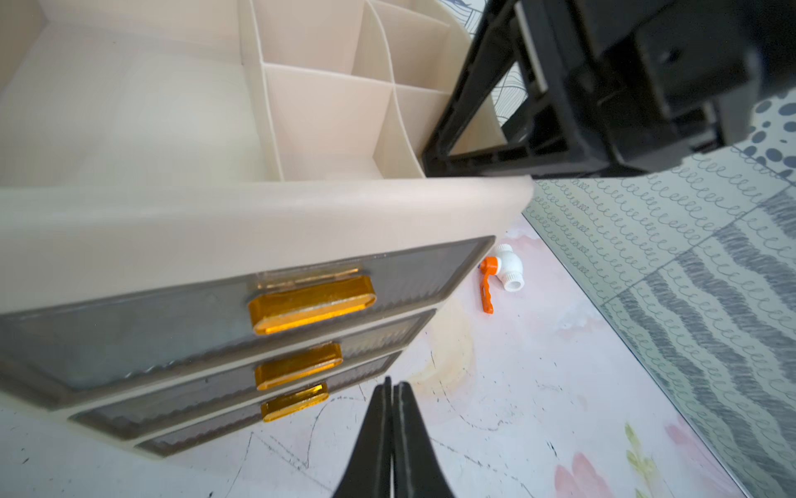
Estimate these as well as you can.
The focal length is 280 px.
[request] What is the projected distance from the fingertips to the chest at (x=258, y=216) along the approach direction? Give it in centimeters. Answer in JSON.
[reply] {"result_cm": 1.0}
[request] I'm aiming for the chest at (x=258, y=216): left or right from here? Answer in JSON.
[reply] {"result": "left"}
